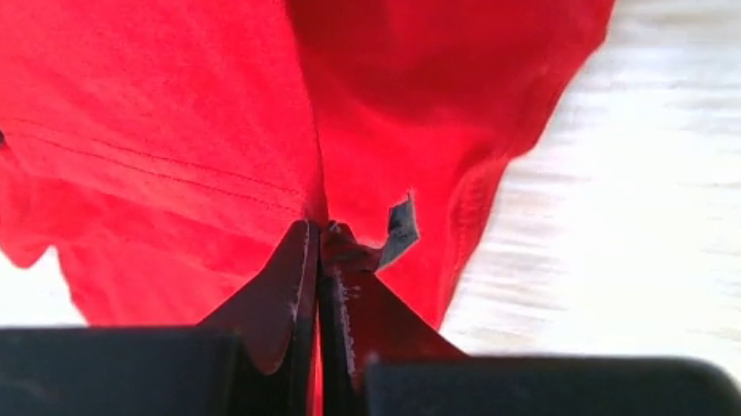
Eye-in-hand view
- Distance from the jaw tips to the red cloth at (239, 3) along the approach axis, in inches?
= 2.1
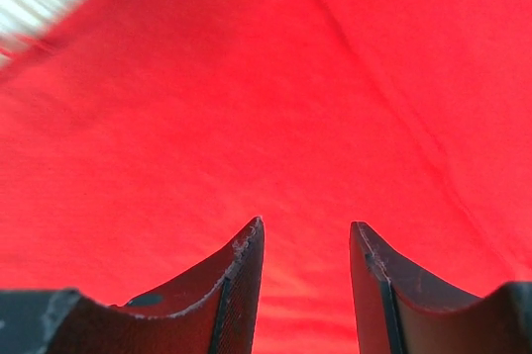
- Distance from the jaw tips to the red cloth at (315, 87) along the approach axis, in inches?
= 3.3
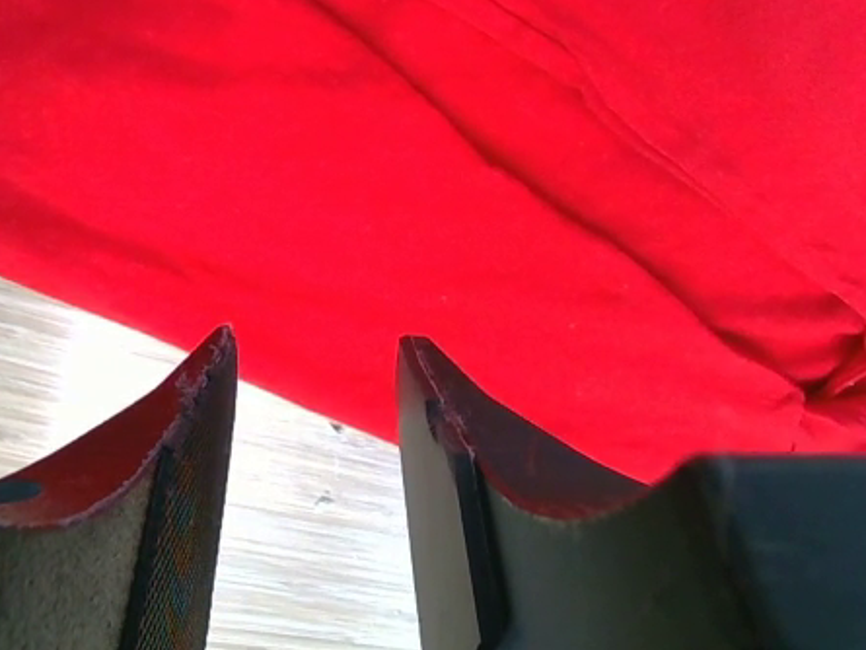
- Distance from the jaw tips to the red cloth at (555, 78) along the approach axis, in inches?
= 3.6
